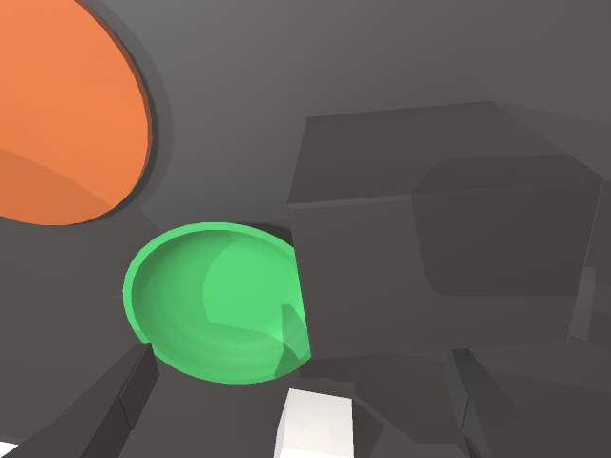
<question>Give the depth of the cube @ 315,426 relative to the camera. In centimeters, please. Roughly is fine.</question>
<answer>It's 20 cm away.</answer>
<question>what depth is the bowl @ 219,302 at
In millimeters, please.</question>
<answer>About 184 mm.</answer>
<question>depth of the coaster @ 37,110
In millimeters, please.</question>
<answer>I'd estimate 150 mm.</answer>
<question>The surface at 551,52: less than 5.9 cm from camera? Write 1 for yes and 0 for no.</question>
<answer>0</answer>
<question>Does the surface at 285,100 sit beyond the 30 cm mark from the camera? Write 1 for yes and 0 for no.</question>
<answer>0</answer>
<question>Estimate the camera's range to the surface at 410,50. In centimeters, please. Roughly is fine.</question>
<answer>Looks like 14 cm.</answer>
